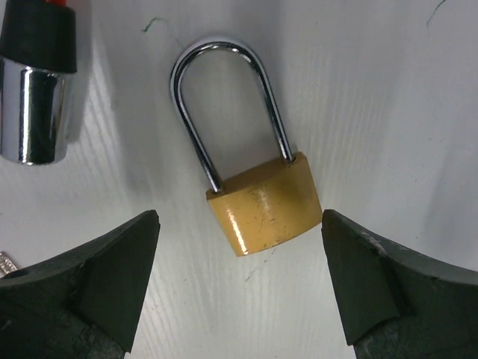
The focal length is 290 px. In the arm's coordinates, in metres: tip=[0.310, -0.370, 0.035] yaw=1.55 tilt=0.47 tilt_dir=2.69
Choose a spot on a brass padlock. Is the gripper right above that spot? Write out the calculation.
Brass padlock: pixel (266, 205)
Spot straight below the gripper: (237, 211)
Error right in the image: about 0.015 m
Error up in the image: about 0.002 m
Image right, in the arm's axes = (cos(yaw), sin(yaw)) = (cos(1.55), sin(1.55)) = (0.021, 1.000)
Image up, in the arm's axes = (-sin(yaw), cos(yaw)) = (-1.000, 0.021)
Move = error right * image right + error up * image up = 0.015 * (0.021, 1.000) + 0.002 * (-1.000, 0.021) = (-0.002, 0.015) m
New position = tip + move = (0.310, -0.370) + (-0.002, 0.015) = (0.308, -0.355) m
Distance to move = sqrt((-0.002)^2 + 0.015^2) = 0.015 m
Lined up (within 0.02 m)? 0.015 < 0.02, so yes
